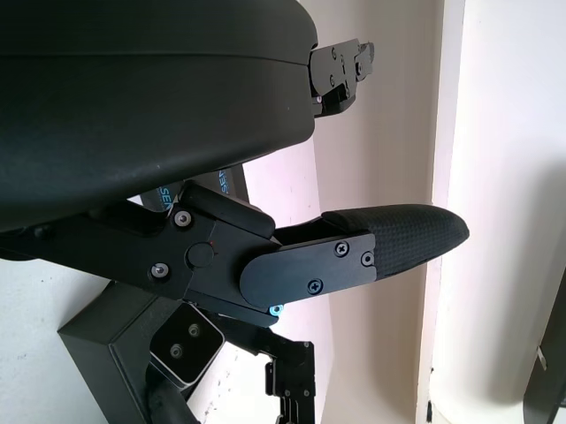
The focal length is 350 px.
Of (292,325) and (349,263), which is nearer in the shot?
(349,263)

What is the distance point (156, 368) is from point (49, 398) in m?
0.046

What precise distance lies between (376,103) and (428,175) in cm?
13.3

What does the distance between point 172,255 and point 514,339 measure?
2.430 feet

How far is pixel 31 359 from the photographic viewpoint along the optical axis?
0.146m

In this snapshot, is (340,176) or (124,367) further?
(340,176)

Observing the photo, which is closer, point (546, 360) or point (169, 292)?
point (169, 292)

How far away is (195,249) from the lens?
0.246 feet

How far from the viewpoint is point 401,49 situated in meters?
0.446

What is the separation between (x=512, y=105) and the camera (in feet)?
1.468

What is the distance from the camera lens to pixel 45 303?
150 mm

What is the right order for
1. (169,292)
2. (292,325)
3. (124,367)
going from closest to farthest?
(169,292)
(124,367)
(292,325)

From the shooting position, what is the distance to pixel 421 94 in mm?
465

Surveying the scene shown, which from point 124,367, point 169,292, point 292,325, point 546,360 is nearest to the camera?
point 169,292

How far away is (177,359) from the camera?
0.169m

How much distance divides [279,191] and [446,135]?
0.773ft

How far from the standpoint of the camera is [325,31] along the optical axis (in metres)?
0.459

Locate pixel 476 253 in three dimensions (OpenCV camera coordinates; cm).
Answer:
(31.4, 7.4, 55.7)

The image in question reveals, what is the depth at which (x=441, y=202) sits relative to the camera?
49.4cm

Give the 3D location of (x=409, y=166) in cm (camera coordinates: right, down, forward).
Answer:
(18.8, -6.2, 51.5)

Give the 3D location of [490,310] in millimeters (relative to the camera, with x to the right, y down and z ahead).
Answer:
(365, 180, 603)

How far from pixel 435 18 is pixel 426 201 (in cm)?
25.2

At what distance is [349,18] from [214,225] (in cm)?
45.7
